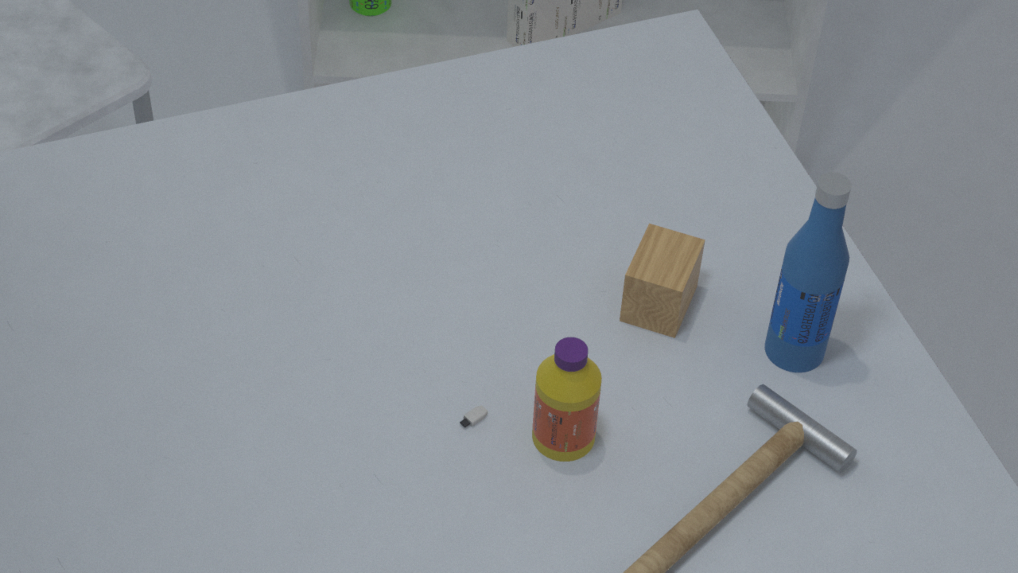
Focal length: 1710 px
What depth does the camera see the block @ (662,280) at? Answer in m. Answer in a sentence.
Answer: Its depth is about 1.67 m.
The spot at pixel (775,396) — depth? Answer in m. Answer in a sentence.
Answer: It's roughly 1.63 m from the lens.
Please determine whether the spot at pixel (342,41) is closer to the camera than the spot at pixel (472,416).
Answer: no
What is the distance between the camera and the bottle @ (810,282)? Answer in m. Tell me briefly.
Answer: Close to 1.59 m.
